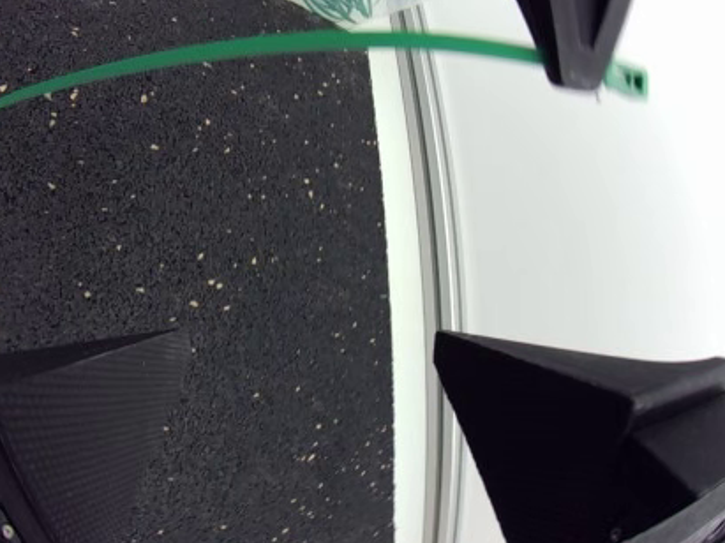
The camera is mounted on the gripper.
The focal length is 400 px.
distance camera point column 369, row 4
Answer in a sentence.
The camera is separated from point column 369, row 4 by 363 millimetres.
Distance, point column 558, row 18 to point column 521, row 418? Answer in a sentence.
From point column 558, row 18 to point column 521, row 418 it is 80 millimetres.
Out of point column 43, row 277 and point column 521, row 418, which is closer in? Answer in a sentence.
Of point column 43, row 277 and point column 521, row 418, nearest the camera position is point column 521, row 418.
